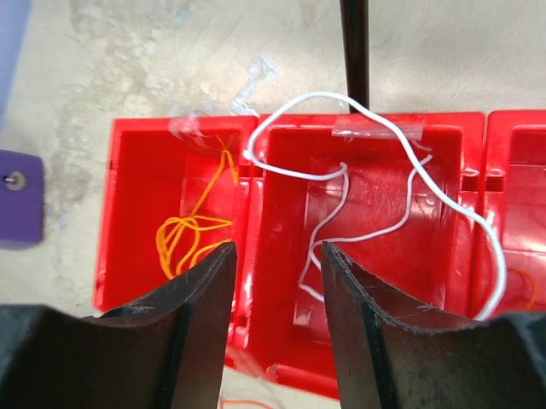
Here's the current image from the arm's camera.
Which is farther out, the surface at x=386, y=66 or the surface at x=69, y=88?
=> The surface at x=69, y=88.
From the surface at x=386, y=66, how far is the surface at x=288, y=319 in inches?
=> 8.1 in.
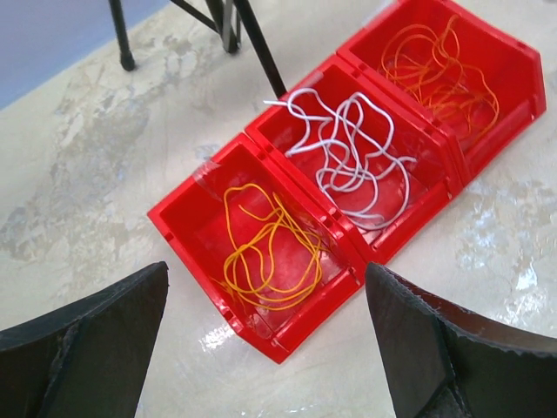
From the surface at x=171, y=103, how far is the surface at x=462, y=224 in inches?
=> 14.9 in.
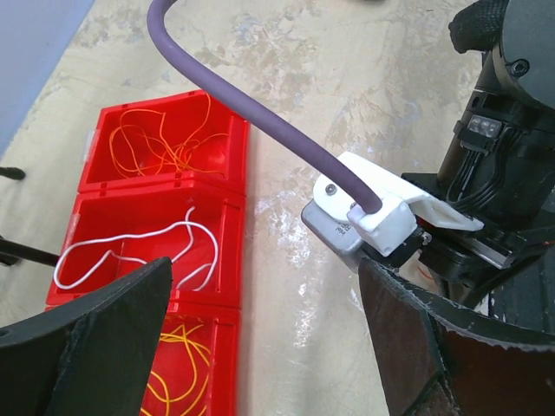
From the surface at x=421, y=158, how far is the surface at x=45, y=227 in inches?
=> 19.6 in.
